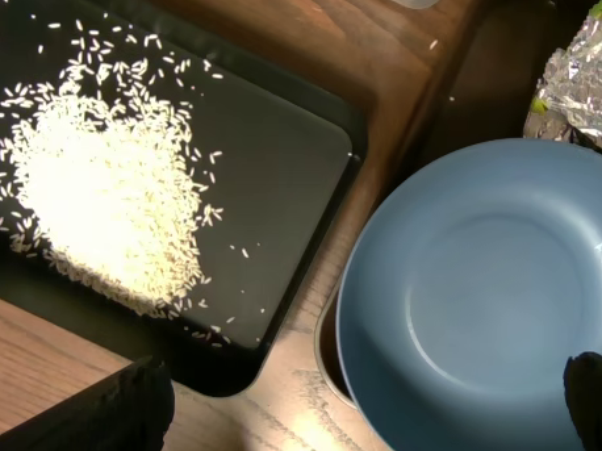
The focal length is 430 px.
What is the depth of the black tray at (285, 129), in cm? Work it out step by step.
Real span ≈ 19.9 cm
Opposite edges: (43, 317), (182, 21)
Span in pixels = √((182 - 43)² + (317 - 21)²) = 327 px
Depth = focal length × real span / span in pixels = 430 × 19.9 / 327 = 26.2 cm
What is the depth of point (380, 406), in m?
0.249
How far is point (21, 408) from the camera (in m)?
0.287
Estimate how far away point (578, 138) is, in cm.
25.7
